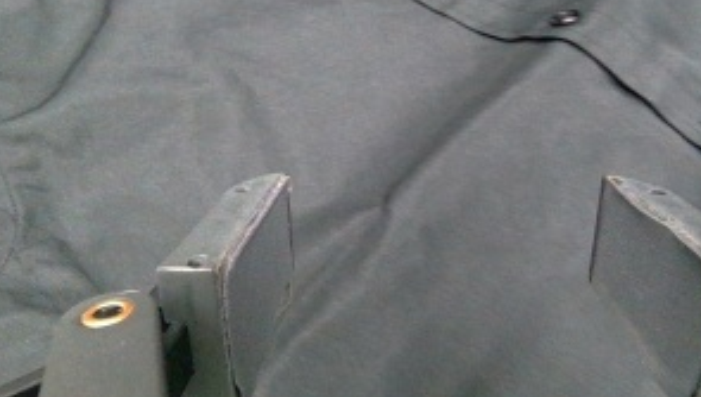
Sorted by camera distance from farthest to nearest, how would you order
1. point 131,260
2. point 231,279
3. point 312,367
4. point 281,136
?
point 281,136, point 131,260, point 312,367, point 231,279

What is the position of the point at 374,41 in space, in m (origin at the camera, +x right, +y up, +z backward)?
(0.010, 0.066, -0.215)

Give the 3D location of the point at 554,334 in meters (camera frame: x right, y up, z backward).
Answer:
(0.058, -0.038, -0.142)

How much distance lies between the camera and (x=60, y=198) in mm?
181

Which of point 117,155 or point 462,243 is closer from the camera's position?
point 462,243

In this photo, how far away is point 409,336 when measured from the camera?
14.5cm

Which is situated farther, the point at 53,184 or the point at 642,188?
the point at 53,184

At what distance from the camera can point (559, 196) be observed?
16.6cm

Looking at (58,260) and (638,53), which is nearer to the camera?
(58,260)

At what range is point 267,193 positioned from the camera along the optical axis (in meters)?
0.10

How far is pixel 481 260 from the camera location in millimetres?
156

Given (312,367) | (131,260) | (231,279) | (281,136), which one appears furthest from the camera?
(281,136)

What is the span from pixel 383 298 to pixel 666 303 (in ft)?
0.28

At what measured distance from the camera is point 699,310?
67 mm

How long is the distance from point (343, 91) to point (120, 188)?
0.282ft

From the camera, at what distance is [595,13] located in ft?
0.71

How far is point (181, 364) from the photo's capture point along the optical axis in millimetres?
70

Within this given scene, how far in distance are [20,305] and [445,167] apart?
137mm

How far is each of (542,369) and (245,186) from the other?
0.312 ft

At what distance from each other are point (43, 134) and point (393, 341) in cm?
14.8

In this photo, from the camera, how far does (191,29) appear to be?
8.92 inches

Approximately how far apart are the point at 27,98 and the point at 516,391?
0.671ft

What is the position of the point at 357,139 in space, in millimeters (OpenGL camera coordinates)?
(3, 21, -186)
